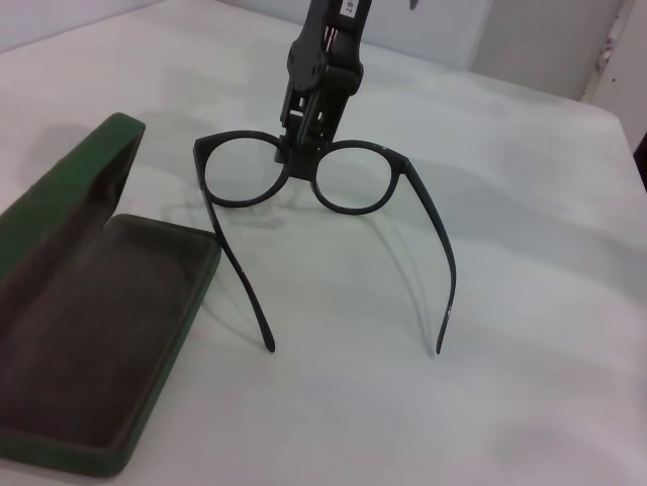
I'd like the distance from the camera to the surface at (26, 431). roughly 239 mm
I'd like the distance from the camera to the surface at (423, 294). roughly 375 mm
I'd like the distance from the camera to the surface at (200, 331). roughly 312 mm
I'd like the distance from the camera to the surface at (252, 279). roughly 355 mm
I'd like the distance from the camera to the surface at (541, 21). roughly 1671 mm
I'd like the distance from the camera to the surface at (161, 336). roughly 294 mm
